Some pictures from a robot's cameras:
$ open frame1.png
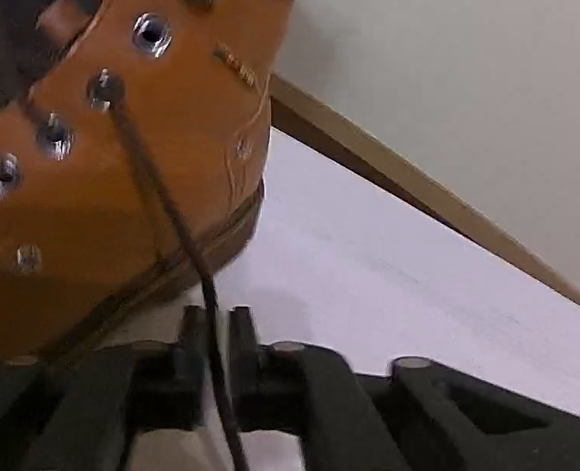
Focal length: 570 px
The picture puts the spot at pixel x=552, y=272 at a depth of 4.7 ft.
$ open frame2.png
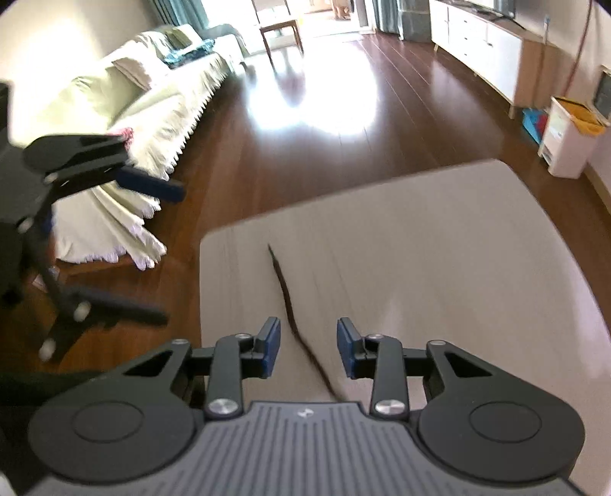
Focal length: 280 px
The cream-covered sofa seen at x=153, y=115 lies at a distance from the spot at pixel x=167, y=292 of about 3.2 ft.
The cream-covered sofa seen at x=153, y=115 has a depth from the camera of 3.9 ft.
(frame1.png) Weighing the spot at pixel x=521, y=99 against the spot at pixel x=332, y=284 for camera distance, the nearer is the spot at pixel x=332, y=284.
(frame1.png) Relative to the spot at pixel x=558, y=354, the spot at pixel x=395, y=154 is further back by 4.4 ft.
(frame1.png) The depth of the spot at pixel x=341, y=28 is 5.1 ft.
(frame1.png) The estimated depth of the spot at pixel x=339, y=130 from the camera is 5.6 ft.
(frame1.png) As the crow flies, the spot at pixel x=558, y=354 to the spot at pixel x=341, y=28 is 4.7 ft.
